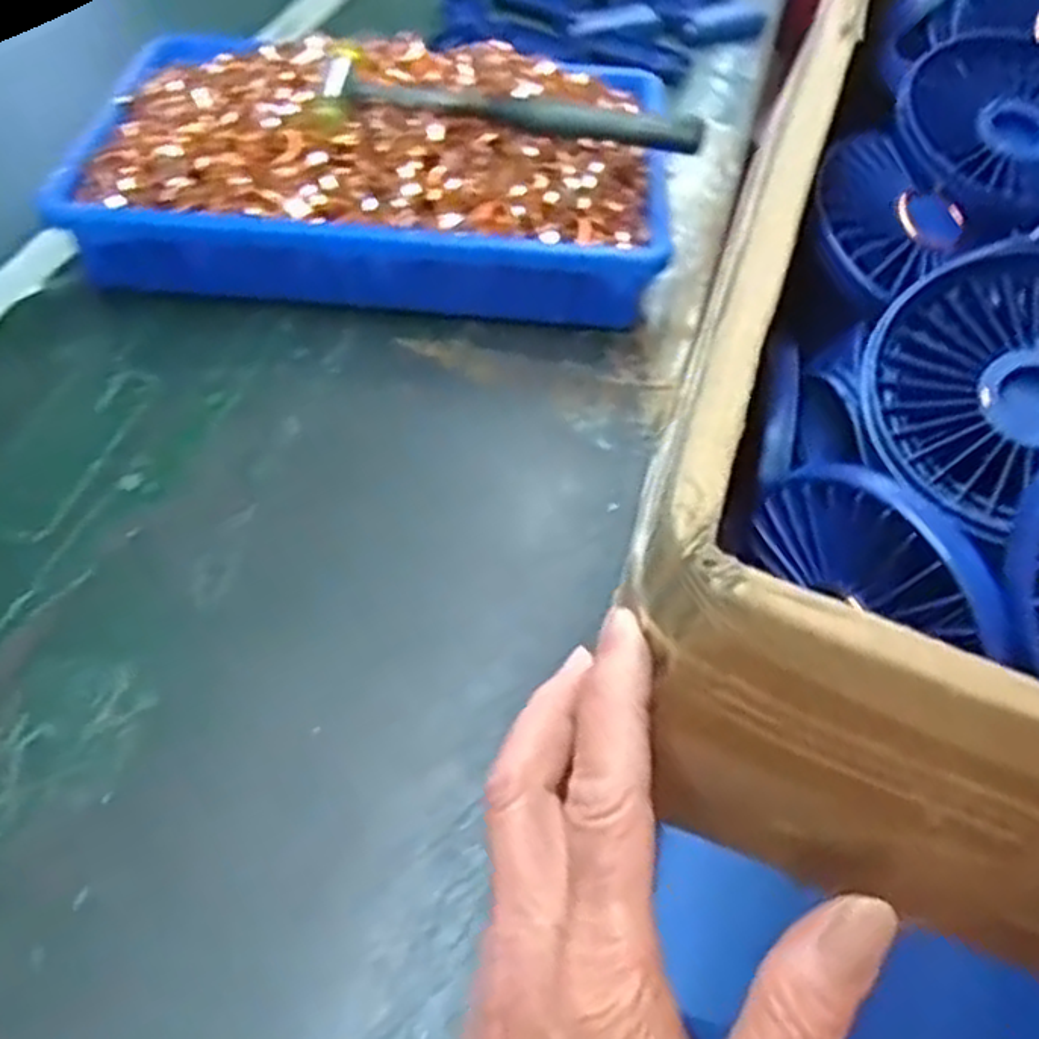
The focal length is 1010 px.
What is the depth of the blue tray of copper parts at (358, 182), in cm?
65.7
